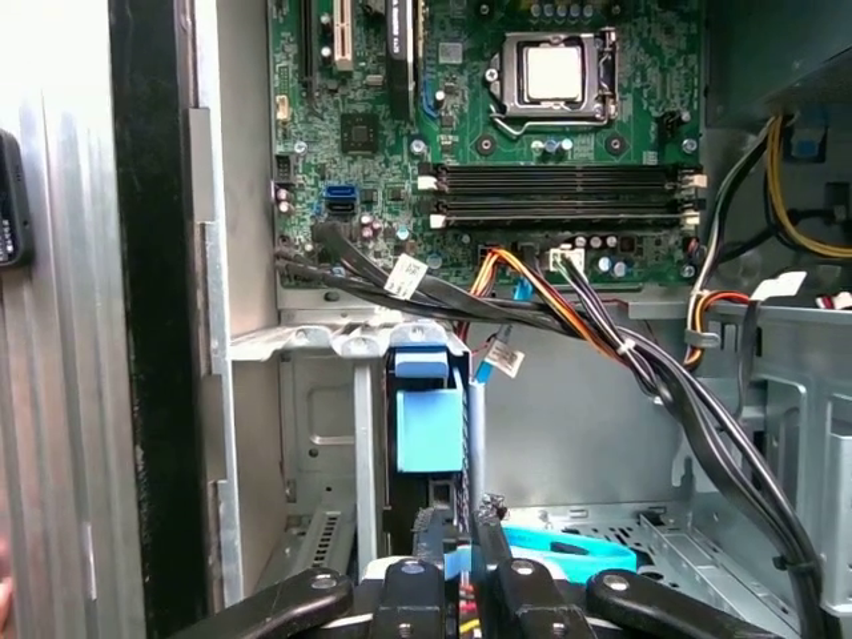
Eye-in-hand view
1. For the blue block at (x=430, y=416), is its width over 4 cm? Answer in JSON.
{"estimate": false}
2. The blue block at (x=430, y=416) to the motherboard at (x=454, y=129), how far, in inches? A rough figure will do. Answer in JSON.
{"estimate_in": 8}
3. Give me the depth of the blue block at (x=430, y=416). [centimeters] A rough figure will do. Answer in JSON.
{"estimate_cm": 17}
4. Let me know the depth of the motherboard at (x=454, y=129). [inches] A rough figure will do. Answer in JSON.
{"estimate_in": 12}
